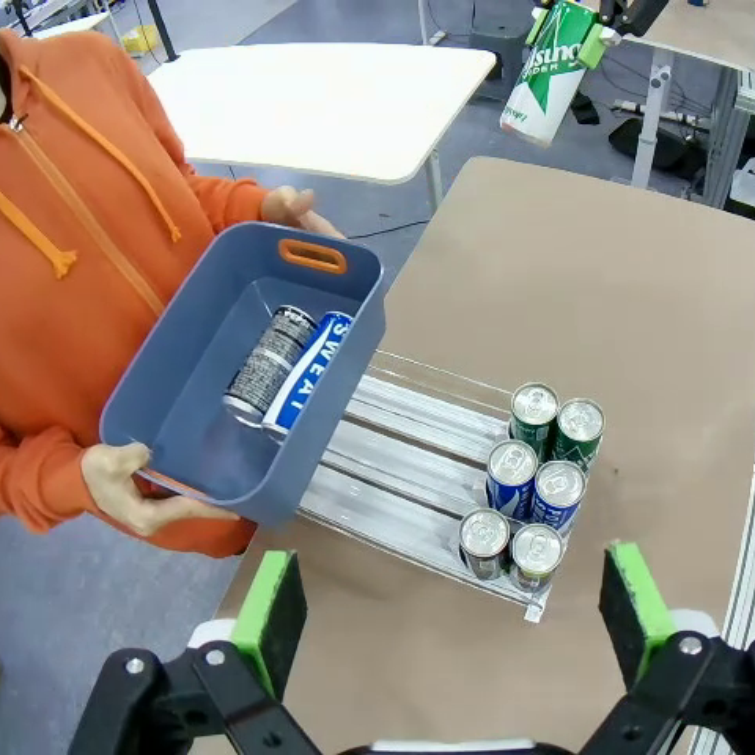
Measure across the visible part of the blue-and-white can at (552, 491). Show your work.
Actual span ≈ 4.8 cm
Opposite edges: (536, 486), (581, 501)
Span in the image = √((581 − 536)² + (501 − 486)²) = 47 px
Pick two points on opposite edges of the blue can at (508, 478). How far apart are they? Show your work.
Actual span ≈ 4.8 cm
Opposite edges: (487, 475), (534, 482)
Span in the image = √((534 − 487)² + (482 − 475)²) = 48 px
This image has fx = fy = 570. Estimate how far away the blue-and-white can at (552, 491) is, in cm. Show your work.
Depth = focal length × actual span ÷ span in the image = 570 × 4.8 ÷ 47 = 58.2 cm
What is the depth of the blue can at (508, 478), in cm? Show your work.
Depth = focal length × actual span ÷ span in the image = 570 × 4.8 ÷ 48 = 57.0 cm
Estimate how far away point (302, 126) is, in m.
1.195
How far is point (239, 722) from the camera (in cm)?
7.7
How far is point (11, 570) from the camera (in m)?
1.536
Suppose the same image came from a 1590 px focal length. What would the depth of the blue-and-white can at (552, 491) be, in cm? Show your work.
Depth = focal length × actual span ÷ span in the image = 1590 × 4.8 ÷ 47 = 162.4 cm
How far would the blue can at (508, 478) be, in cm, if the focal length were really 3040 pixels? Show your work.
Depth = focal length × actual span ÷ span in the image = 3040 × 4.8 ÷ 48 = 304.0 cm
